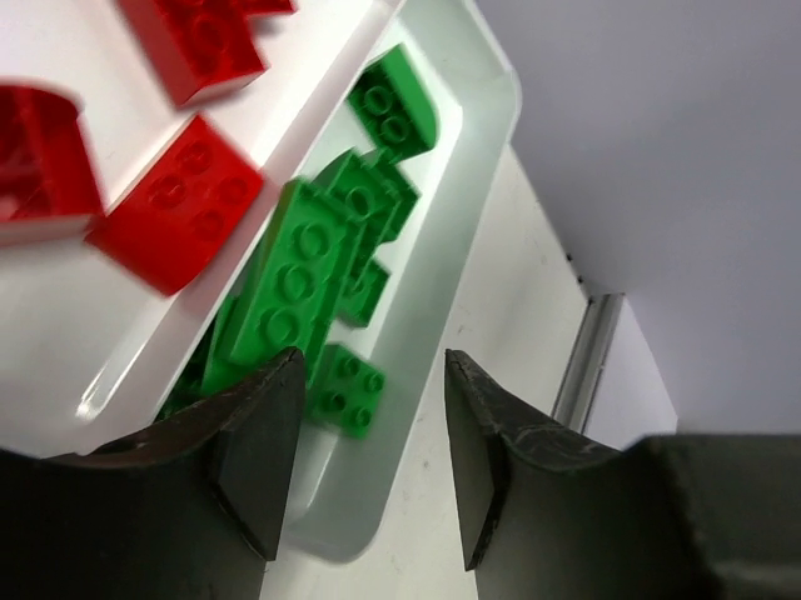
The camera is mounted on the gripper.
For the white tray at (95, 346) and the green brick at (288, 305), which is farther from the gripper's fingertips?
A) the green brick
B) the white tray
B)
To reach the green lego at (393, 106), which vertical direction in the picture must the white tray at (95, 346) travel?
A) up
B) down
A)
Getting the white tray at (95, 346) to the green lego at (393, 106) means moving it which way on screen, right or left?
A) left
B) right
B)
